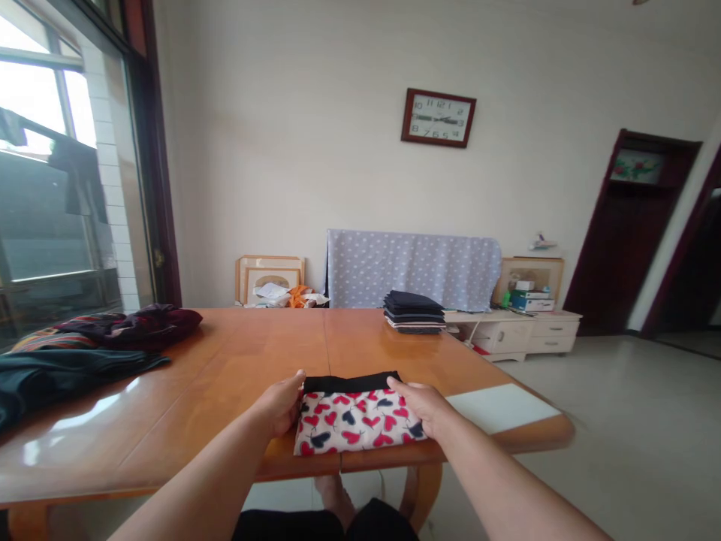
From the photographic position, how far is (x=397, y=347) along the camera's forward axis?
2.418ft

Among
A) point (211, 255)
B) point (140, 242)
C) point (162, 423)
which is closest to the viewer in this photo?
point (162, 423)

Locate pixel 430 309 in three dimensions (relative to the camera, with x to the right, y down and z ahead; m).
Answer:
(0.244, 0.185, 0.844)

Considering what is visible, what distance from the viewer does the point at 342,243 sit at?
159.1 centimetres

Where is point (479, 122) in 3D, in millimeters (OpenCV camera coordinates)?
(853, -1403, 1834)

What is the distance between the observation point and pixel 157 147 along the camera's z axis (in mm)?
1263

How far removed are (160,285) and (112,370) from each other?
1200 millimetres

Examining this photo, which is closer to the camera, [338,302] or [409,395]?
[409,395]

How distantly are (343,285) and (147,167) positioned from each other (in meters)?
1.387

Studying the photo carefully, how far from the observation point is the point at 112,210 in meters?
1.336

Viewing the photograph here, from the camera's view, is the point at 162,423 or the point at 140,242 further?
the point at 140,242

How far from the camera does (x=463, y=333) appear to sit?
2225 mm

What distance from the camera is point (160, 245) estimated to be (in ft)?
4.545

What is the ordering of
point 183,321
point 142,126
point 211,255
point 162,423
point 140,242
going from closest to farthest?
point 162,423 < point 183,321 < point 142,126 < point 140,242 < point 211,255

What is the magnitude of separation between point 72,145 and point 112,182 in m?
1.290

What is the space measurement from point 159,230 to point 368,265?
1306 mm

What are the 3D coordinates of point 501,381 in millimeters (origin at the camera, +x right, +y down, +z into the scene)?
(335, 352, 577)

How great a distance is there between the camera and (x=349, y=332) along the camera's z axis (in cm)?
83.2

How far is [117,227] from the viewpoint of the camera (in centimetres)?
135.3

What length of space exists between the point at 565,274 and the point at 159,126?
3443 millimetres

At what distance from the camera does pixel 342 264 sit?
5.376 feet

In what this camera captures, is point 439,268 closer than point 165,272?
No

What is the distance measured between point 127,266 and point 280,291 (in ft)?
3.156
